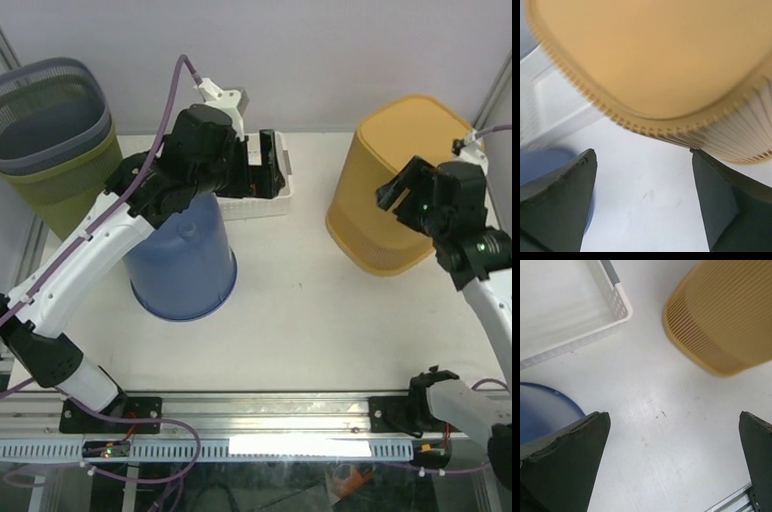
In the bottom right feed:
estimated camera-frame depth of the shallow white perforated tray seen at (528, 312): 0.413 m
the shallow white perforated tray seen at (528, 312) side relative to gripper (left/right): Left
